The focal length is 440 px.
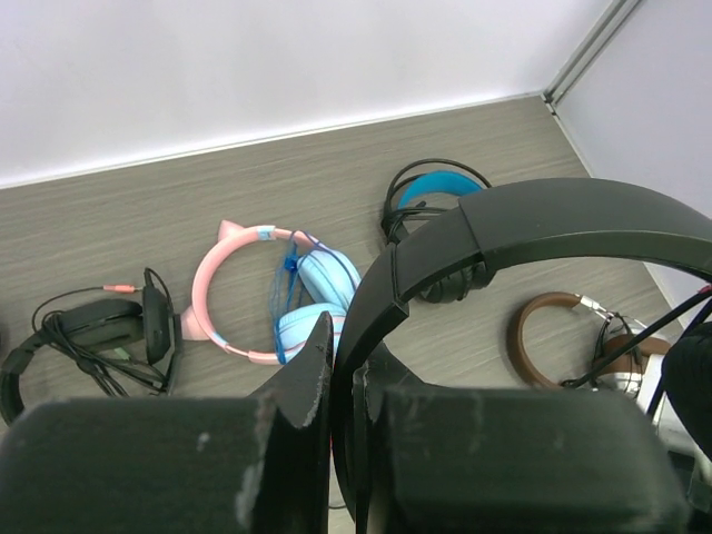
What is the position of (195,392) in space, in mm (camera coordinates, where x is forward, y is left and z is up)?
(513, 191, -145)

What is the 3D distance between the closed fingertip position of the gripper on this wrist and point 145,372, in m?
0.430

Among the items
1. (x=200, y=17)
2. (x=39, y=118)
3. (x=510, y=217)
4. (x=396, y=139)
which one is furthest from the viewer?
(x=396, y=139)

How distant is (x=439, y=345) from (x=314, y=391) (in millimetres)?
529

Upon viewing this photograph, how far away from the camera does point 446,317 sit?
61.1 centimetres

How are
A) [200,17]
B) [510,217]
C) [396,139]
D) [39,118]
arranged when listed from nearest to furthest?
[510,217]
[200,17]
[39,118]
[396,139]

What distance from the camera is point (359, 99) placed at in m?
0.683

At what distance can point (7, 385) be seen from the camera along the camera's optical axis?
0.439m

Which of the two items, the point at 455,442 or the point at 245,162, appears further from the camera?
the point at 245,162

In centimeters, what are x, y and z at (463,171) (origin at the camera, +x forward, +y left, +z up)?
(70.6, -17.2, 15.7)

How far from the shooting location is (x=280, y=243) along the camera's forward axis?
1.985 ft

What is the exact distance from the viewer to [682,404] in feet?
0.556

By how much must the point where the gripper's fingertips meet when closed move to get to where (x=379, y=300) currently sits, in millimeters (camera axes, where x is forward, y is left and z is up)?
(-61, -8, 12)

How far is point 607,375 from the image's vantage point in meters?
0.576

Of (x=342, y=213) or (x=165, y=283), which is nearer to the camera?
(x=165, y=283)

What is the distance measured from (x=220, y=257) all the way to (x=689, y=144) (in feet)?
2.325

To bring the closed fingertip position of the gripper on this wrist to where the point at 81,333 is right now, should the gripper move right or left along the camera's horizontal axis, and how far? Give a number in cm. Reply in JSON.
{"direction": "left", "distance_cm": 28.3}

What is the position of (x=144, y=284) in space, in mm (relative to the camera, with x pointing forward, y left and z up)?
(551, 270, -19)

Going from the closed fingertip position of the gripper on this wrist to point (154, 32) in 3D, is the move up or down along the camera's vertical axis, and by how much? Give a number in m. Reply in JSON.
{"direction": "up", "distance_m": 0.275}

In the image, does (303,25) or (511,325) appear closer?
(303,25)

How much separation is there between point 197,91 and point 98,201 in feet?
0.654

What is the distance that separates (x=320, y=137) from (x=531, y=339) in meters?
0.441

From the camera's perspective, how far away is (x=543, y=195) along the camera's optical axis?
3.03 inches

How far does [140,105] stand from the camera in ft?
1.789

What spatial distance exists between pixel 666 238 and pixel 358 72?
0.629 m

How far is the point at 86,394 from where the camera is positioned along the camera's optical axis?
0.491 m

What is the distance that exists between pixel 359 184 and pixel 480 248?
611 millimetres
